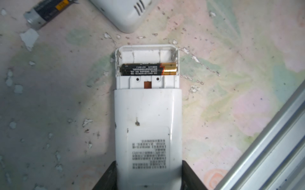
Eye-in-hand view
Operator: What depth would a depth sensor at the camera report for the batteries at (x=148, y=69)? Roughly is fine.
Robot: That's 3 in.
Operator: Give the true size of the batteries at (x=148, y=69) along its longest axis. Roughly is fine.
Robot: I make the batteries at (x=148, y=69) about 2 in.
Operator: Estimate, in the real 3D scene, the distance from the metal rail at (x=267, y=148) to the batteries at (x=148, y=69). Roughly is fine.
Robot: Best guess: 6 in.
